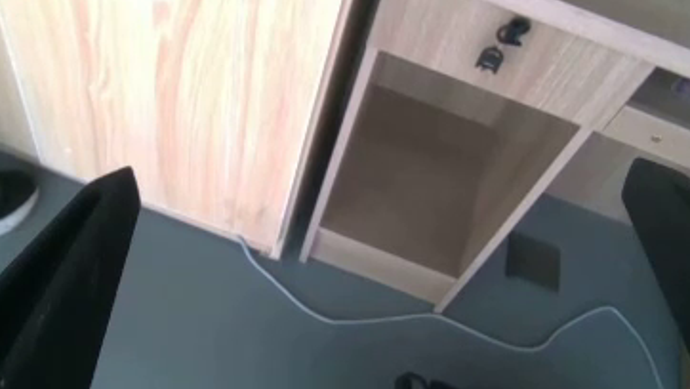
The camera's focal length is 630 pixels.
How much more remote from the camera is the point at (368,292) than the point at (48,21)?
around 36.5 cm
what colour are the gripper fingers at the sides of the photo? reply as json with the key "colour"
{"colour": "black"}
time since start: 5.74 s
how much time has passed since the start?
5.74 seconds
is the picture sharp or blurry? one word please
blurry
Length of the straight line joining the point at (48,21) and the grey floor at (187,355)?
around 56.6 cm
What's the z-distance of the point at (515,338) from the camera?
around 120.2 cm
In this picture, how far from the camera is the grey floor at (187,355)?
around 104.0 cm
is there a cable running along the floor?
yes, a thin cable runs across the floor.
